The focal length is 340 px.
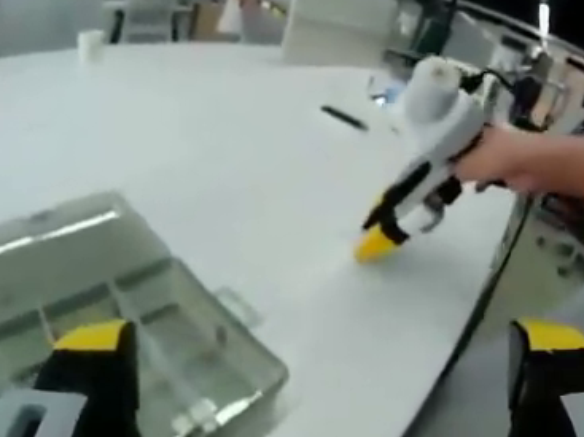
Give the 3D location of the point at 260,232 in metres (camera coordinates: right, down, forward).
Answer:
(-0.032, 0.015, 0.345)

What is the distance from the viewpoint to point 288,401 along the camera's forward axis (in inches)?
8.15

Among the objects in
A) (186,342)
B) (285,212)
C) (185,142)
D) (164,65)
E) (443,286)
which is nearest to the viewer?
(186,342)

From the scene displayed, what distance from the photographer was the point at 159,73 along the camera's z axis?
707mm

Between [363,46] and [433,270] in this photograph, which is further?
[363,46]

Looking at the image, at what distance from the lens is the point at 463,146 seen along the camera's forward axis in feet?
0.81

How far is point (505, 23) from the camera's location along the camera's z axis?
3.65 meters

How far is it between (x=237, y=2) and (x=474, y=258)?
1510 mm

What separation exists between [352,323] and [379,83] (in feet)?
3.52

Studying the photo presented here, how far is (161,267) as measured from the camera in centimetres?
22.6

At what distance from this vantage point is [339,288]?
305 millimetres

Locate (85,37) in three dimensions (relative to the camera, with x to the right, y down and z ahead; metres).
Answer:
(-0.553, -0.446, 0.665)

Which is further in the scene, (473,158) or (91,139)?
(91,139)

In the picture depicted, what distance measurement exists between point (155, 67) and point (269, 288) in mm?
712

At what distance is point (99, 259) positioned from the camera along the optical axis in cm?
23.6

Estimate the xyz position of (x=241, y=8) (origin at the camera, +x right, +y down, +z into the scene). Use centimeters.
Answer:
(-25.2, -94.5, 131.9)

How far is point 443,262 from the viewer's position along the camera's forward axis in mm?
366

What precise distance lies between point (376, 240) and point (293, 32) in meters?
0.94

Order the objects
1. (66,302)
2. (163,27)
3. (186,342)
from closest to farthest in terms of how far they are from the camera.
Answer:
(66,302), (186,342), (163,27)

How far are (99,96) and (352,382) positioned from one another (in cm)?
61.9

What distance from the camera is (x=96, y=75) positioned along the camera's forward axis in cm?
62.5

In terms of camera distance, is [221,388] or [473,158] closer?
[221,388]
